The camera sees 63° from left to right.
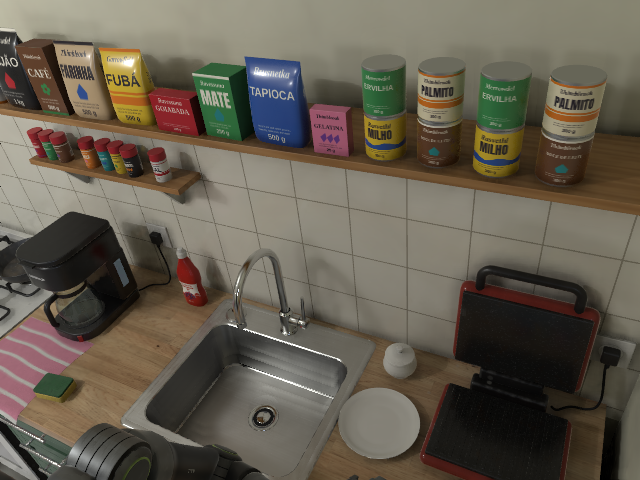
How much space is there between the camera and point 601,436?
1.23 metres

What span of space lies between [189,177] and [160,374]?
1.861ft

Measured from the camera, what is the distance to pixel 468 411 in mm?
1252

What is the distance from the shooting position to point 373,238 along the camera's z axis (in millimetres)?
1321

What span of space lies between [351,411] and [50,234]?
102.0 cm

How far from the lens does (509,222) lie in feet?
3.67

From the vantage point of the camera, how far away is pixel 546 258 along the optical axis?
1.13 meters

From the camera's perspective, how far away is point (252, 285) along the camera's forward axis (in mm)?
1673

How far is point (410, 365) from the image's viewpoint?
1.38 meters

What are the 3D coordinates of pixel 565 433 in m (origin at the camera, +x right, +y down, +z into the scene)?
(0.552, 0.435, 1.184)

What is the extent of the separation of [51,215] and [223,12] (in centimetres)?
124.2

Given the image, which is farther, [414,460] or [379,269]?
[379,269]

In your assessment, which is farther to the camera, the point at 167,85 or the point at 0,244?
the point at 0,244

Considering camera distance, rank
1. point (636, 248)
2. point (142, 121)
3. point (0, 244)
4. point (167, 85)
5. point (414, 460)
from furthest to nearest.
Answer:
point (0, 244) > point (167, 85) > point (414, 460) > point (142, 121) > point (636, 248)

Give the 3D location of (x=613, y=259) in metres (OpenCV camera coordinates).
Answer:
(0.591, 0.039, 1.060)

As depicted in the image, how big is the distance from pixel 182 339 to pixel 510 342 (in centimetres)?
94.8

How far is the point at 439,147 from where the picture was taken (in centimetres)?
85.9

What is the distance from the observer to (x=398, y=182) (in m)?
1.19

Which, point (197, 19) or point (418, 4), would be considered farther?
point (197, 19)

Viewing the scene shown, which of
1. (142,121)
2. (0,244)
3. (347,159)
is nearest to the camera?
(347,159)

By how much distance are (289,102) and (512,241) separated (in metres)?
0.57

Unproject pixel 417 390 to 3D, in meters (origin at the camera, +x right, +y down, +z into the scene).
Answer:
(0.255, 0.394, 1.378)

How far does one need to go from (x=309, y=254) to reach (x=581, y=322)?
69.3 cm
